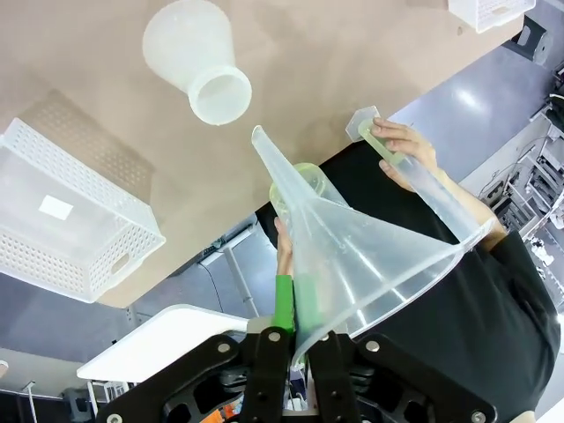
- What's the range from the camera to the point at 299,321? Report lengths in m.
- 0.112 metres
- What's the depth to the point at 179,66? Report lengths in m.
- 0.240 metres
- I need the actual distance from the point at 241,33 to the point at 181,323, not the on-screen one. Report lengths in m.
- 0.789 metres
